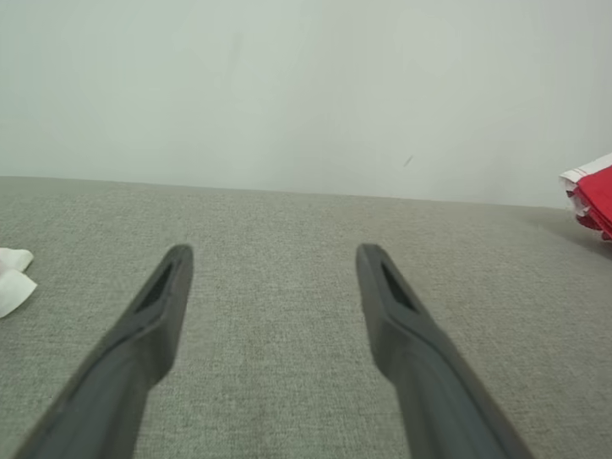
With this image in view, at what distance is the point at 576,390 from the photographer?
0.224m

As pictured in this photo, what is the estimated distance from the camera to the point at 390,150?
0.575 metres

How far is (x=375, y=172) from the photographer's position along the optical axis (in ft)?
1.925

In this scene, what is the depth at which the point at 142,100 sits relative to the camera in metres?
0.476

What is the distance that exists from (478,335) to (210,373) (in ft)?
0.504

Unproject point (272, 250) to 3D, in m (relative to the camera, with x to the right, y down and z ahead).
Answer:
(-0.024, 0.015, 0.288)

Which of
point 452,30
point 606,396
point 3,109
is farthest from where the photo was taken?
point 452,30

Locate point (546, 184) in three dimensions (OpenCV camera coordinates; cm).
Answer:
(36.3, -6.8, 65.4)

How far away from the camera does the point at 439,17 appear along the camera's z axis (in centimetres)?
50.6

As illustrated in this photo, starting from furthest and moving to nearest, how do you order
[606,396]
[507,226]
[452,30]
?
[452,30], [507,226], [606,396]

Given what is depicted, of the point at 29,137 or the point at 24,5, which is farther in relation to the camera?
the point at 29,137

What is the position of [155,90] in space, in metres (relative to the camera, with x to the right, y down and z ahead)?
(-0.180, -0.167, 0.474)

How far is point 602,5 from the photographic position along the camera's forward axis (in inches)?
21.33

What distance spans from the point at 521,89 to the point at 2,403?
0.642 meters

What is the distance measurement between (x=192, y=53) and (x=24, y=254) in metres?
0.324

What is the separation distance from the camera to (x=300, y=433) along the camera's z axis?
0.573 ft

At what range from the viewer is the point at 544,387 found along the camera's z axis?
0.221m

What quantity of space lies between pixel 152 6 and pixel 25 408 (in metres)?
0.429

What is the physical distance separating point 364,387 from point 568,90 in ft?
1.888

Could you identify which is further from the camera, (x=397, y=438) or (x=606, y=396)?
(x=606, y=396)

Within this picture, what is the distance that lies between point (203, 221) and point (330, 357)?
15.3cm

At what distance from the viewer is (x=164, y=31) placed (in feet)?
1.473
